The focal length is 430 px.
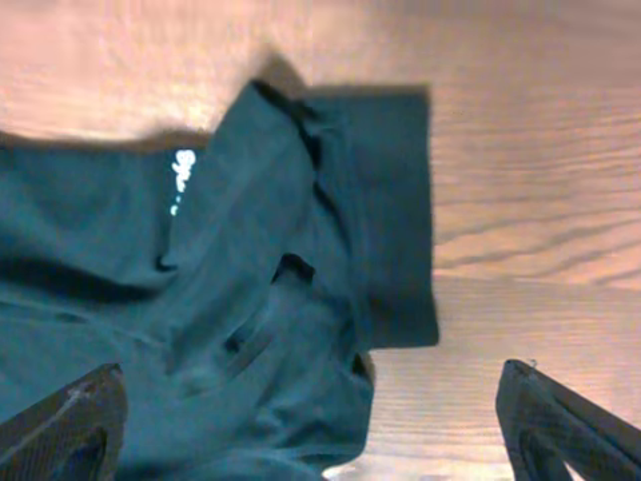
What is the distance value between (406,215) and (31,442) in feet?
0.965

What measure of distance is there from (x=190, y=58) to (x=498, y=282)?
11.44 inches

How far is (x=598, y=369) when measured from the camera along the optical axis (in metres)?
0.370

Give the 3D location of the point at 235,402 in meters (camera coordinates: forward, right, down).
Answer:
(0.356, -0.070, 0.134)

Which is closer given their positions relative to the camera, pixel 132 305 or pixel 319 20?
pixel 319 20

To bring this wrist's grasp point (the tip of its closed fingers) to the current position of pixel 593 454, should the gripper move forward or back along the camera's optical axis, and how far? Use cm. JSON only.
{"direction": "back", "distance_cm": 2.9}

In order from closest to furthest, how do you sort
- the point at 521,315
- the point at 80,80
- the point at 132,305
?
the point at 80,80 < the point at 132,305 < the point at 521,315

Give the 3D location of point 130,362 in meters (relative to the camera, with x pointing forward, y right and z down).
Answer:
(0.345, -0.154, 0.099)

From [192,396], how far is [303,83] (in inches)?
10.32

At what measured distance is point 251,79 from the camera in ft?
0.987

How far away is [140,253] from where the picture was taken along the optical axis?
1.077 ft

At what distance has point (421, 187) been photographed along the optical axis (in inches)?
13.02

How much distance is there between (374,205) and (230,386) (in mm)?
188

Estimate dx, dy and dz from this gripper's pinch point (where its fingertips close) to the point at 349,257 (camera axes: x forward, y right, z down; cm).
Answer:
(23.5, 2.4, -2.2)

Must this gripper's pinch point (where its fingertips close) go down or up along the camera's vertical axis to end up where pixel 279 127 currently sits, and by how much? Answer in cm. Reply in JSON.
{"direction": "up", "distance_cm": 11.1}

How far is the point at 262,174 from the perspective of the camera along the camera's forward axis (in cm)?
30.2

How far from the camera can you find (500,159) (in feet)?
1.090

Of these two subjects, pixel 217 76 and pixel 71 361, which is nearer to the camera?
pixel 217 76

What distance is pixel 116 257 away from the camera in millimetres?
329

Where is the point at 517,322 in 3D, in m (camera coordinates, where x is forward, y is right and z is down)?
(0.358, 0.161, 0.067)

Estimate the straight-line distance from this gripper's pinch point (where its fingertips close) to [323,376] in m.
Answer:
0.271

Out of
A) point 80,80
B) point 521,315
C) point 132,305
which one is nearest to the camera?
point 80,80

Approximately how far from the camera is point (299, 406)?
1.168ft

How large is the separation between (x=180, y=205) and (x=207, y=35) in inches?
4.80

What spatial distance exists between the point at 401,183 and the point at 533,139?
10.6 cm

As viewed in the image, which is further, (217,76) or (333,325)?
(333,325)

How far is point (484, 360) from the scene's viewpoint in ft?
1.188
